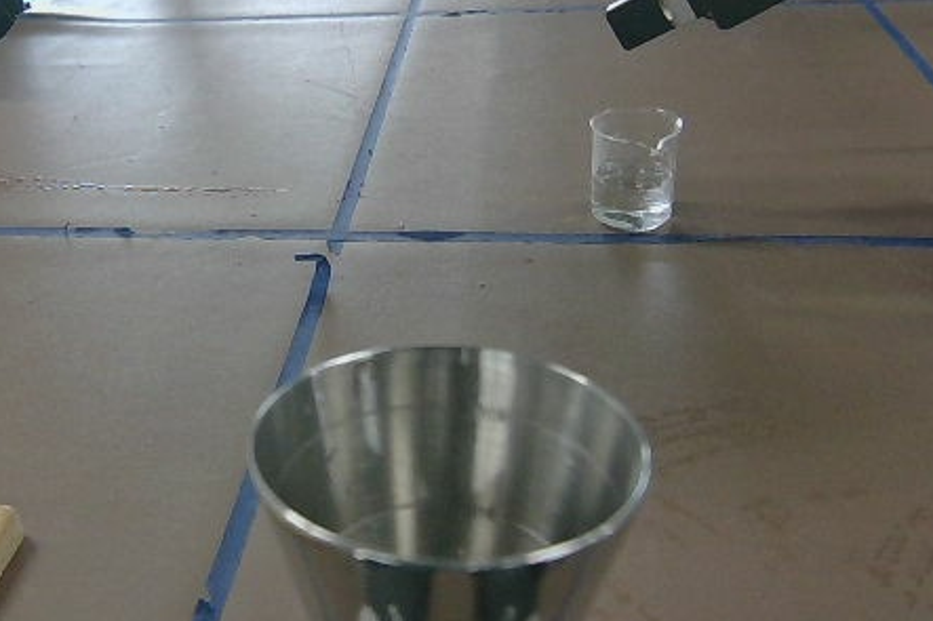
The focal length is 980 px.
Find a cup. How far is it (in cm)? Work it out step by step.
Pixel: (634, 158)
Edges: (592, 169), (675, 169)
Apparent size = 675 - 592 = 83 px
Real size: about 4.5 cm
Distance = focal length * real size / apparent size = 980 * 4.5 / 83 = 53.1 cm
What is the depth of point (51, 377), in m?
0.489
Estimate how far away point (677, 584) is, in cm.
35.5
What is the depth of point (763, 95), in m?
0.705
